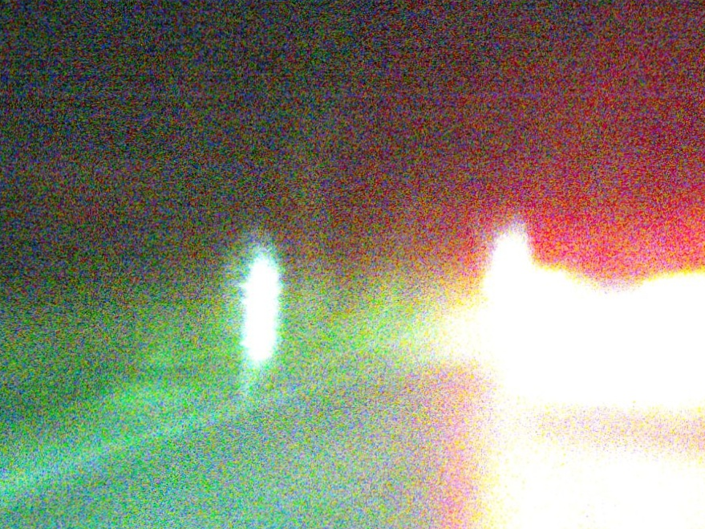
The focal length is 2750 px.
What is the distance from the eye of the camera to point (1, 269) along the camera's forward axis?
31.6 metres

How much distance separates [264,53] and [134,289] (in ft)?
23.6

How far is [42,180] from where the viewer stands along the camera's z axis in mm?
32384

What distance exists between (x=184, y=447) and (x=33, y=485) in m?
3.29

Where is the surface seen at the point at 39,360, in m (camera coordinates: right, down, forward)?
(-3.59, 1.09, 31.60)

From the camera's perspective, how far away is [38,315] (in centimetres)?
3164

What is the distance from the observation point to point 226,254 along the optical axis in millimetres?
35939

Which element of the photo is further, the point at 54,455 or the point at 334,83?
the point at 334,83

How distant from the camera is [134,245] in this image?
34.5m

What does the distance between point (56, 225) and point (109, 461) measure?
48.6 ft

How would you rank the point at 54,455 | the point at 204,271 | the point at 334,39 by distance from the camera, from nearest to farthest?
the point at 54,455, the point at 204,271, the point at 334,39

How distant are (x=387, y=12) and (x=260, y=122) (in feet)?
13.1

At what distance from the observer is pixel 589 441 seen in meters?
19.3

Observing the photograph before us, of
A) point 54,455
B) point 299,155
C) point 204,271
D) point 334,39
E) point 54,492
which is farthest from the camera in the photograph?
point 299,155

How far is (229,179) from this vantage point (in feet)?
119

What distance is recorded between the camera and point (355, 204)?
138ft

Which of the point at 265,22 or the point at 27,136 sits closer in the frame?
the point at 27,136

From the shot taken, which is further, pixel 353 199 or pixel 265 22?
pixel 353 199

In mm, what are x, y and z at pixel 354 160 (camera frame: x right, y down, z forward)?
(40, -1584, 42113)

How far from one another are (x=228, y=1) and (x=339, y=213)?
6.05 metres

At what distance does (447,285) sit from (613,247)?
25638 millimetres

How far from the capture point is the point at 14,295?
31323 mm

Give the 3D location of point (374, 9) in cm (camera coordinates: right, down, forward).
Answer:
(33, -369, 4016)
